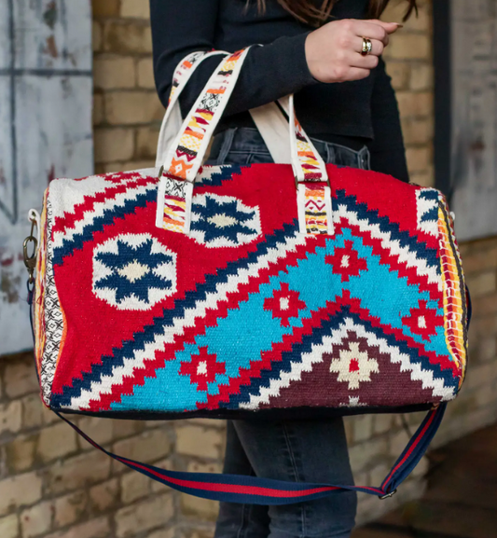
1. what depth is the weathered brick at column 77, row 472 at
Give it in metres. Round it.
2.0
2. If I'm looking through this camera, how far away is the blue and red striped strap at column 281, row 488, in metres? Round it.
1.4
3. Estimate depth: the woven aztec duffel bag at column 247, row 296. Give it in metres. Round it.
1.3
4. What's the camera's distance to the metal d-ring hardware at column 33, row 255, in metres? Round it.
1.4
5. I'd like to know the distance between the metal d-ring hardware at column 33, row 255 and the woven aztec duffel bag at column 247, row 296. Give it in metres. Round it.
0.3
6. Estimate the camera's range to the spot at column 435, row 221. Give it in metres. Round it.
1.3
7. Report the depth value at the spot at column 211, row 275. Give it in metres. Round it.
1.3
